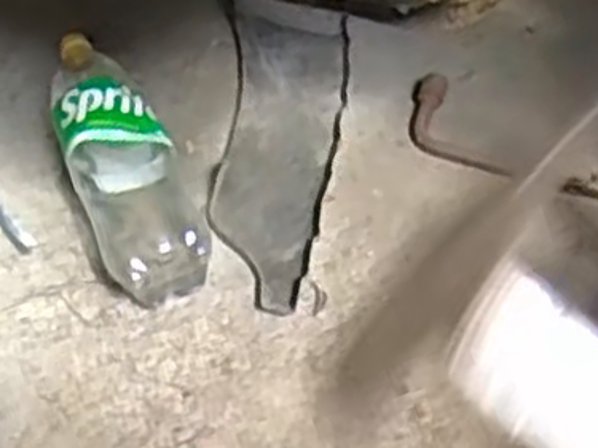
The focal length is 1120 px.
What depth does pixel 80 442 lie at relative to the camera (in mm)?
903

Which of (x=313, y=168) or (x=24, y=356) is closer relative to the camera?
(x=24, y=356)

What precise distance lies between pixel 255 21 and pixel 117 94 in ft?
0.90

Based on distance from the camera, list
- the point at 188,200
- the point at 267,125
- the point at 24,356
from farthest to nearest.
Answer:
the point at 267,125
the point at 188,200
the point at 24,356

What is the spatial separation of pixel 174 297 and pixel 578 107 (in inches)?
19.79

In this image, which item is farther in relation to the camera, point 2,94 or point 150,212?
point 2,94

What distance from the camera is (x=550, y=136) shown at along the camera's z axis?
4.026 feet

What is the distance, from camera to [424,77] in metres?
1.23

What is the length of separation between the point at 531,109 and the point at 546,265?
0.713 ft

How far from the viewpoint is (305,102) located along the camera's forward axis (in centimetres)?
120.6

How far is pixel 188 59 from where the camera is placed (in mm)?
1243

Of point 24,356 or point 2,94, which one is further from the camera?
point 2,94

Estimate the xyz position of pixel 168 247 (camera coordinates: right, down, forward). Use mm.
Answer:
(-113, 21, 968)

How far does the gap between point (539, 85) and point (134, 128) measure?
0.45 m

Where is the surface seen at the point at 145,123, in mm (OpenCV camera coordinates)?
(-147, -96, 1076)

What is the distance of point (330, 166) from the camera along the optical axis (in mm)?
1142

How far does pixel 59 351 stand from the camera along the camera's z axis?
96.5cm

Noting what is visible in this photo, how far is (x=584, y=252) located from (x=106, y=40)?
1.872 feet

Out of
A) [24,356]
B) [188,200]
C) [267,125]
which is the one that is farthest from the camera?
[267,125]

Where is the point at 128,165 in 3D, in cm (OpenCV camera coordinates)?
(-16.3, -5.6, 107.1)

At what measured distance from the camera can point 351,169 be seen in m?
1.14

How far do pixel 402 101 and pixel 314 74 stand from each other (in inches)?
4.03

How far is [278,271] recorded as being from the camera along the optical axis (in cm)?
104.6
